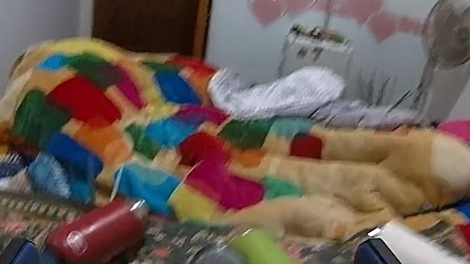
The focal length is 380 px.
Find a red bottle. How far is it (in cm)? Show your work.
Location: (113, 228)
Opposite edges: (87, 213), (116, 256)
Size in pixels = sqrt((116 - 87)**2 + (256 - 213)**2) = 52 px
Real size ~ 5.8 cm
Depth = focal length * real size / size in pixels = 380 * 5.8 / 52 = 42.4 cm
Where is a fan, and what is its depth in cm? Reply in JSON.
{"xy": [456, 30], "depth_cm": 152.2}
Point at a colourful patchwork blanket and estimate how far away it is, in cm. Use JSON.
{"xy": [134, 124], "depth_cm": 90.9}
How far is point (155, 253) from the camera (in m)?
0.44
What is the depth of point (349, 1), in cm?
204.5
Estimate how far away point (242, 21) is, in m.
2.19
